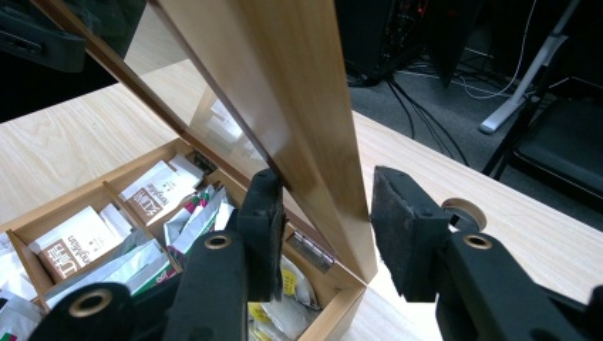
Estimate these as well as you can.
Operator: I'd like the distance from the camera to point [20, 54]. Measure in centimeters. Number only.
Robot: 18.1
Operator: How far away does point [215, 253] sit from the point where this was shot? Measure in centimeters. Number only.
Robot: 6.5
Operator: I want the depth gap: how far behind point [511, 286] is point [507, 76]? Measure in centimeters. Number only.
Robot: 175.5
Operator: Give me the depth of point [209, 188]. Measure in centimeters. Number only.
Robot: 26.1
